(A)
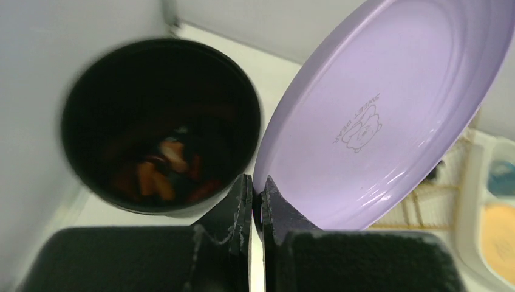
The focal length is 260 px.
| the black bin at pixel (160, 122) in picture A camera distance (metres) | 0.51 |
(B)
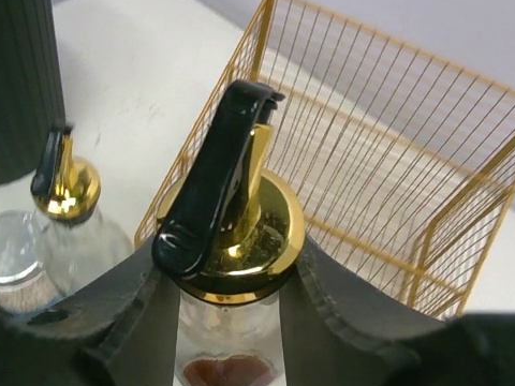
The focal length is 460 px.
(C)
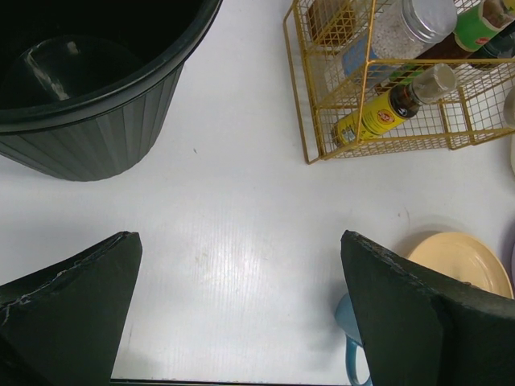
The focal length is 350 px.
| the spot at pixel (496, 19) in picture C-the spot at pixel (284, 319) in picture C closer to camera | spot at pixel (496, 19) in picture C |
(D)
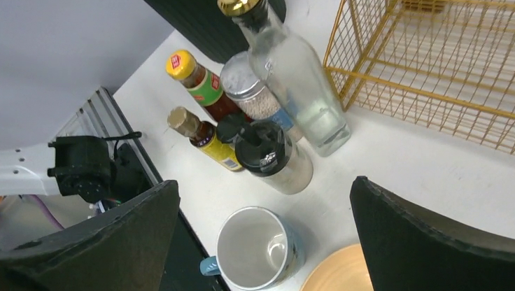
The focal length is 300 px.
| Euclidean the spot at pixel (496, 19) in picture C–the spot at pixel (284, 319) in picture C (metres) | 0.39 |
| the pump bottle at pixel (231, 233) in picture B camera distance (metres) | 0.11 |
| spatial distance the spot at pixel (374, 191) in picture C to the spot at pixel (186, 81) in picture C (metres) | 0.30 |
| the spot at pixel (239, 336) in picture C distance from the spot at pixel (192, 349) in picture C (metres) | 0.06 |
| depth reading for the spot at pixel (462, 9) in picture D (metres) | 0.40 |
